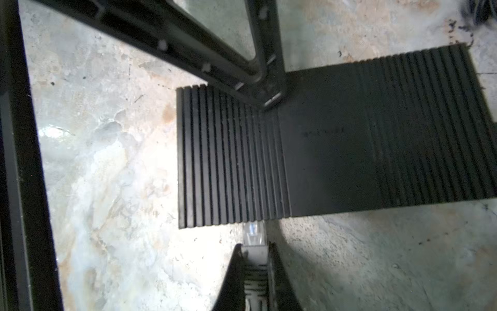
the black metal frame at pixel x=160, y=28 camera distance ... 5.6cm
